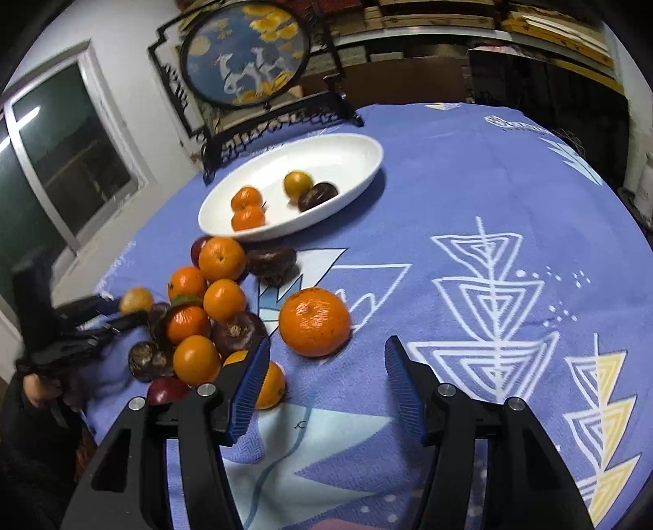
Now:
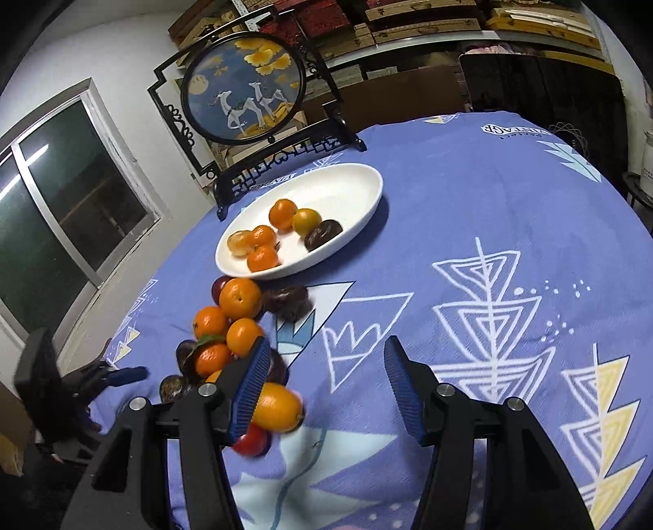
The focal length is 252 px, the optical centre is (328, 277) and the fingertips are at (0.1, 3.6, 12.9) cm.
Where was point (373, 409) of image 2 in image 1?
[365, 387]
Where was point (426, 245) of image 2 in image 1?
[425, 218]
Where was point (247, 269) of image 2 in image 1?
[231, 228]
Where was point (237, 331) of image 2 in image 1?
[216, 292]
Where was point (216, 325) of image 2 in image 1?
[193, 287]
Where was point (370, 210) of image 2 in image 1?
[368, 177]
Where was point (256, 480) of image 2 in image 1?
[231, 465]
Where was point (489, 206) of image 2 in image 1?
[490, 189]
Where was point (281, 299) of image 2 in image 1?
[266, 260]
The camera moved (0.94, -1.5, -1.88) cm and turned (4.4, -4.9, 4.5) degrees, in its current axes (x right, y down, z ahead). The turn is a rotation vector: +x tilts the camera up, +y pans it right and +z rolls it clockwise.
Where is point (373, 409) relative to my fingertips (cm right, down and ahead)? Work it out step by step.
In image 1: (365, 387)
Lens distortion: large, but it mostly cancels out here
With the camera's turn undone = (365, 387) rotated by (-4.4, 4.9, -4.5) degrees = (399, 409)
Parallax in x = 399 - 373 = 26 px
Pixels from centre = 399 - 328 = 71 px
Depth = (focal length * move right - pixels from centre * move ahead) / parallax = (252 * 0.94 - 71 * (-1.88)) / 26 = (236.88 - (-133.48)) / 26 = 370.36 / 26 = 14.2 cm
Right of the camera ≈ 2.9 cm
Down from the camera ≈ 8.3 cm
Offset = (right, down, depth) - fingertips = (2.9, 8.3, 14.2) - (0.1, 3.6, 12.9) = (2.8, 4.7, 1.3) cm
Between the fingers? no
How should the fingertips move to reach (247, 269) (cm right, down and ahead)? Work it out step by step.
In image 1: (231, 228)
Lens distortion: too large to triangulate
Estimated depth ≈ 31.6 cm
Right of the camera ≈ -10.6 cm
Down from the camera ≈ -1.1 cm
Offset = (right, down, depth) - fingertips = (-10.6, -1.1, 31.6) - (0.1, 3.6, 12.9) = (-10.7, -4.7, 18.7) cm
Between the fingers? no
